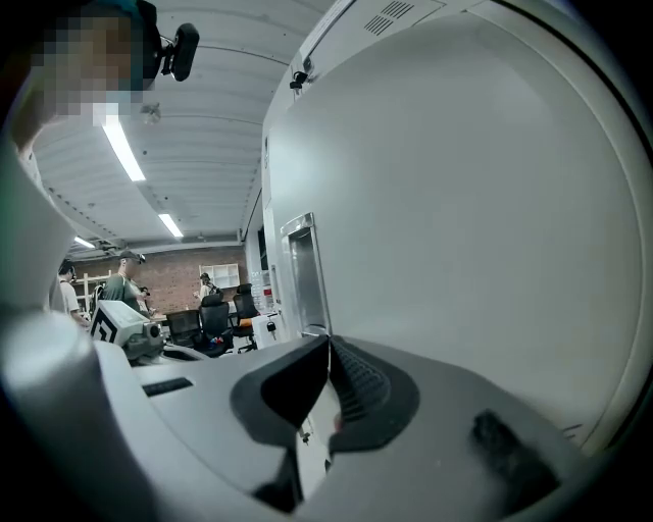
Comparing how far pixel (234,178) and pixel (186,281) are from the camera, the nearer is pixel (234,178).
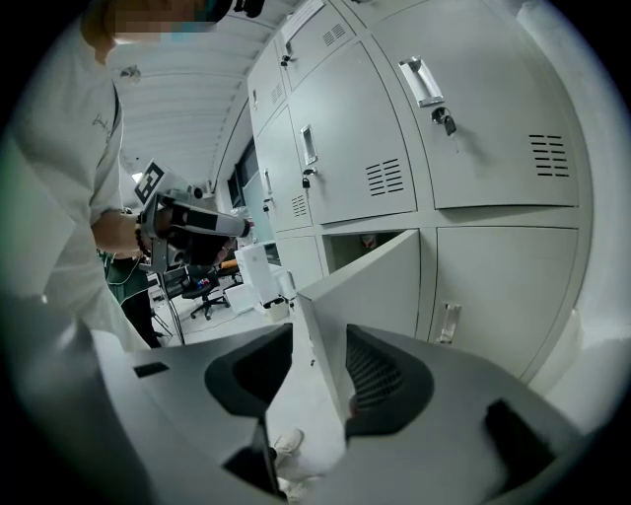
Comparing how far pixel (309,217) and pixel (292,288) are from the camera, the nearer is pixel (309,217).
